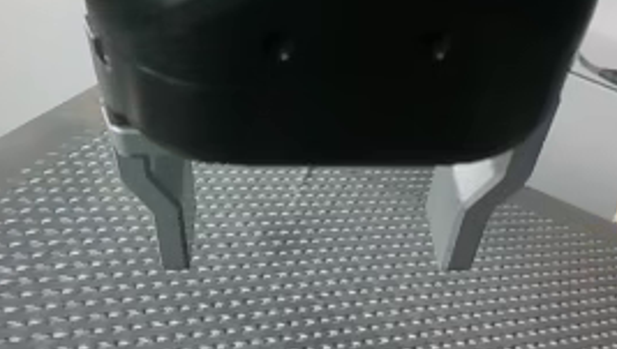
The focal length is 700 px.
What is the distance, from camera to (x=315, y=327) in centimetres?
56.2

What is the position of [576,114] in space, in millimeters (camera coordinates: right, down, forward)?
(468, -104, 1276)

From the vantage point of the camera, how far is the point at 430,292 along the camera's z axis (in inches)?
25.62

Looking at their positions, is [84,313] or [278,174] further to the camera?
[278,174]

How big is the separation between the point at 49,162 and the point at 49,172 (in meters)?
0.02

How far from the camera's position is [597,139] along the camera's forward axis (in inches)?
50.25

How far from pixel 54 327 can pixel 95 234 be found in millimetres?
110

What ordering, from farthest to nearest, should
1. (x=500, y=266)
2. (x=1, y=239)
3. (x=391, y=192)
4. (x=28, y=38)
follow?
(x=28, y=38) → (x=391, y=192) → (x=500, y=266) → (x=1, y=239)

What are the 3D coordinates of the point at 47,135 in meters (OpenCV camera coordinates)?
(-0.253, -0.038, 0.671)

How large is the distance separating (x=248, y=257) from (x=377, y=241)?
5.80 inches

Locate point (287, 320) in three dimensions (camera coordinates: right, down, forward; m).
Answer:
(-0.017, 0.117, 0.559)

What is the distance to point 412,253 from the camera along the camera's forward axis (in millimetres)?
696

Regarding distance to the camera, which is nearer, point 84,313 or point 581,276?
point 84,313

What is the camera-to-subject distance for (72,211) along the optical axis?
0.59m

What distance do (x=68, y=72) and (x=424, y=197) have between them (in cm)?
112.3

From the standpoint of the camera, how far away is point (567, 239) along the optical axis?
2.685ft

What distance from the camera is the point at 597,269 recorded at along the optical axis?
78.1 centimetres

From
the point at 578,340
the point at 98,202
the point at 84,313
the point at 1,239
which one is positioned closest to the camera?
the point at 84,313

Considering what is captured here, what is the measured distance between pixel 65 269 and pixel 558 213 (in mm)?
591

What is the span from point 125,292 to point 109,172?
163 mm

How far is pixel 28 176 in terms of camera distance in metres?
0.61

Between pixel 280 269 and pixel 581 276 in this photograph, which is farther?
pixel 581 276

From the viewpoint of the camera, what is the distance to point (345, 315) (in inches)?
23.08
